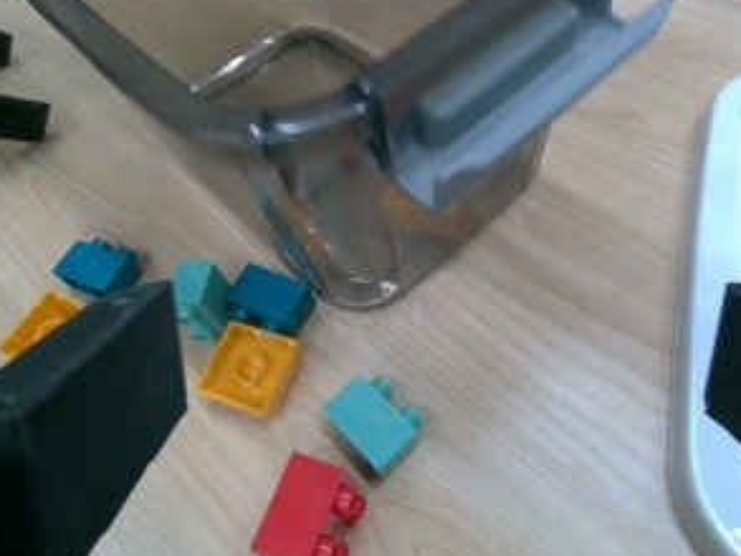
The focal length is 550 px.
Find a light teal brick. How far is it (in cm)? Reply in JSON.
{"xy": [373, 420], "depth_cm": 19.5}
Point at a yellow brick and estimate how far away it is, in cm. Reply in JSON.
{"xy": [251, 370], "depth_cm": 22.0}
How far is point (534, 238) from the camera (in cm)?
24.6
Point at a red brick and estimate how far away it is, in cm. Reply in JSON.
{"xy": [307, 516], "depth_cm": 16.6}
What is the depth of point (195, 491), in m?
0.205
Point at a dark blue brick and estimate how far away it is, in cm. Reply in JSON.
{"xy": [271, 296], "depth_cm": 22.8}
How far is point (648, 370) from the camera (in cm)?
20.8
